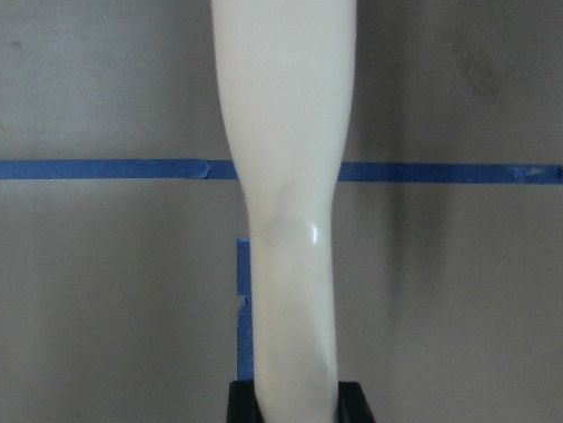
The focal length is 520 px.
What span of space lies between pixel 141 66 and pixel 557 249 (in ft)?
0.749

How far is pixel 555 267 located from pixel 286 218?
7.81 inches

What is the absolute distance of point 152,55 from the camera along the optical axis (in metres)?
0.238

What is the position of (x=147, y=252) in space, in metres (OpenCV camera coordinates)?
(-0.071, 0.022, 0.271)

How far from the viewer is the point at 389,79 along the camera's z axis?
24.4 centimetres

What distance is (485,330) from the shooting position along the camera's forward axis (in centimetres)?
29.0

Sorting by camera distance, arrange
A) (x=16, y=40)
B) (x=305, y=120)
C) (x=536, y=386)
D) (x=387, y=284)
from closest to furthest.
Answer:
(x=305, y=120) → (x=16, y=40) → (x=387, y=284) → (x=536, y=386)

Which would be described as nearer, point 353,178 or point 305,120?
point 305,120

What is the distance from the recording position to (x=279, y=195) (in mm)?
144

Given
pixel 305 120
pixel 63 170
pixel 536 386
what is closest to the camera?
pixel 305 120

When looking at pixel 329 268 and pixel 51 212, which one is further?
pixel 51 212

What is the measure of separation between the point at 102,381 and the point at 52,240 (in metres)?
0.092

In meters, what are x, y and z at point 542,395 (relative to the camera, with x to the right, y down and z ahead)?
(0.152, 0.108, 0.305)

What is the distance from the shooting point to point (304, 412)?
14.2cm

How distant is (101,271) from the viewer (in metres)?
0.274

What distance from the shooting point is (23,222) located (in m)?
0.264

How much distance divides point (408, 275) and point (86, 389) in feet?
0.653

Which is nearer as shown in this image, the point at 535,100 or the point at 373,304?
the point at 535,100

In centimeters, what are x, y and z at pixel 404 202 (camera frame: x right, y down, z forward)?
(6.2, -0.5, 26.4)

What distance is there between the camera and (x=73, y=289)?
277 mm

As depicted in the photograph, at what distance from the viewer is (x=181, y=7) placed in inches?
9.11

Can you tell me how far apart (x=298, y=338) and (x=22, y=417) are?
250mm

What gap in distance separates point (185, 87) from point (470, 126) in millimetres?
136
